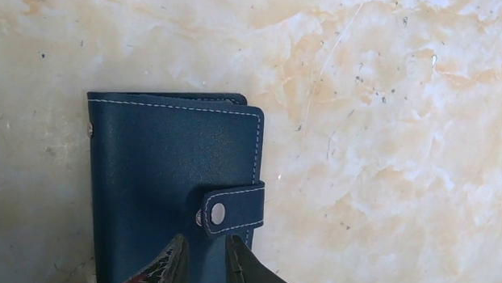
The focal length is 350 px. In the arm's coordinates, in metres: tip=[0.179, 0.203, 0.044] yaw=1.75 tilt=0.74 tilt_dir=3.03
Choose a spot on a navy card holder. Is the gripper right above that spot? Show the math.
Navy card holder: pixel (174, 183)
Going straight down, the gripper lands at: (202, 234)
Offset right in the picture: about -0.012 m
Offset up in the picture: about 0.024 m
Picture right, in the arm's axes = (cos(yaw), sin(yaw)) = (cos(1.75), sin(1.75)) = (-0.178, 0.984)
Picture up, in the arm's axes = (-sin(yaw), cos(yaw)) = (-0.984, -0.178)
Move = offset right * picture right + offset up * picture up = -0.012 * (-0.178, 0.984) + 0.024 * (-0.984, -0.178) = (-0.021, -0.016) m
Goal = tip + move = (0.179, 0.203) + (-0.021, -0.016) = (0.158, 0.187) m
Distance to move = sqrt((-0.021)^2 + (-0.016)^2) = 0.026 m
Lined up (within 0.02 m)? 0.026 >= 0.02, so no
